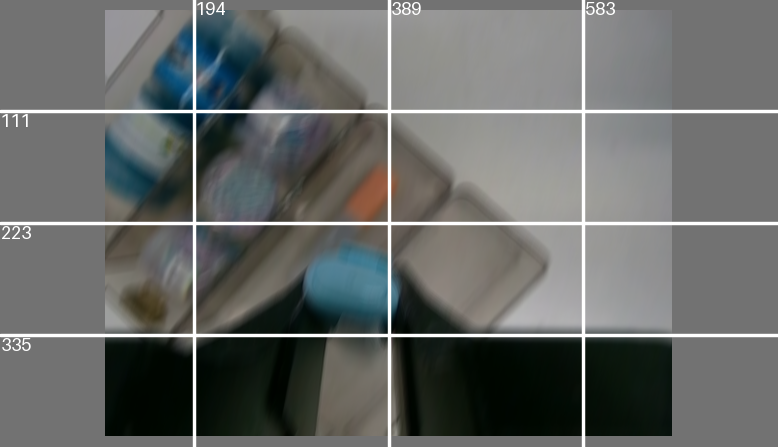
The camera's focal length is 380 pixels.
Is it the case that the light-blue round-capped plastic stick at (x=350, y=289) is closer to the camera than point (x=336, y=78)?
yes
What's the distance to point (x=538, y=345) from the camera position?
Looks like 3.4 cm.
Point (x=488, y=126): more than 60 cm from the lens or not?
no
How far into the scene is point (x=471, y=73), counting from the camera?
It's 30.3 cm away.
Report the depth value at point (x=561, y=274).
Looks like 29.8 cm.
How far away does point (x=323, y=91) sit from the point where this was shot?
Depth: 30.8 cm.
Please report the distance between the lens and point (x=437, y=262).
Its depth is about 30.7 cm.
